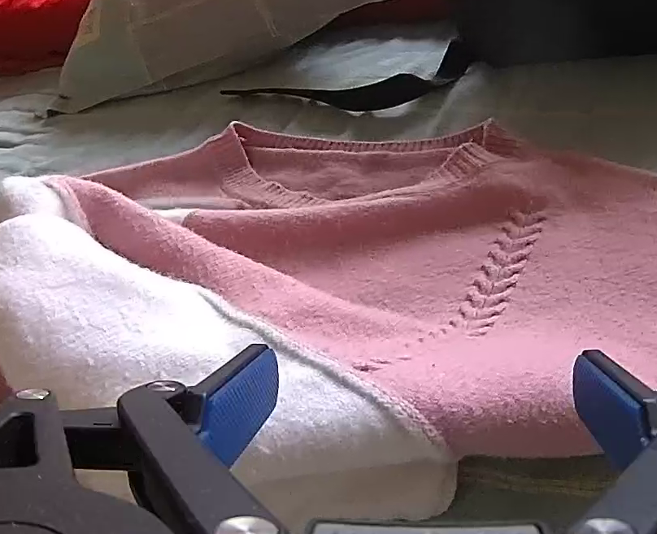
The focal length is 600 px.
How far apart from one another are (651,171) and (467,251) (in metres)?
0.14

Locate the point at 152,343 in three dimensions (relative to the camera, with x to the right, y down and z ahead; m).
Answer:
(-0.054, 0.024, 0.179)

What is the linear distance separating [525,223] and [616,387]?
0.22m

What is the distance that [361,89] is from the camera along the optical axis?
473 mm

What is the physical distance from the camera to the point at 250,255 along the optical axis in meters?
0.34

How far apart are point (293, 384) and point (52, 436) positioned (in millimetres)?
99

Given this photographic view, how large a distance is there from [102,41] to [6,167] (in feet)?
0.61

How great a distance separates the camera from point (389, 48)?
579 millimetres

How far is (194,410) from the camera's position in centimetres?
10.0

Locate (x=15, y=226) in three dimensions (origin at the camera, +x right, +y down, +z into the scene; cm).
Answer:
(-11.2, -1.2, 19.4)

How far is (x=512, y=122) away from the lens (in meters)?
0.42

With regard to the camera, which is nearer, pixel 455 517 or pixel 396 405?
pixel 396 405

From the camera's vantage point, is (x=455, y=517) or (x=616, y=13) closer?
(x=455, y=517)

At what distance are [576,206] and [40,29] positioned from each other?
84.5cm

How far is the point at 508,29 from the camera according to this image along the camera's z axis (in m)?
0.45

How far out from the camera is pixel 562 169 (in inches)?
13.21

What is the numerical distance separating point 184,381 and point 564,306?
0.17 metres

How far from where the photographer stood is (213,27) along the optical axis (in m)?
0.58

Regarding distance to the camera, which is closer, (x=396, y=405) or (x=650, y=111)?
(x=396, y=405)

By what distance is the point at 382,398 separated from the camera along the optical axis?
0.17 metres

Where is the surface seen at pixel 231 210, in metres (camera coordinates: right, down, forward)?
(-0.060, -0.033, 0.365)

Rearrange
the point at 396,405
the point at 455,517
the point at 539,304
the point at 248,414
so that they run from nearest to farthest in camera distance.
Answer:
the point at 248,414, the point at 396,405, the point at 455,517, the point at 539,304

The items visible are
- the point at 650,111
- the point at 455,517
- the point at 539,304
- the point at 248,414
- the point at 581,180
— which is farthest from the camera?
the point at 650,111
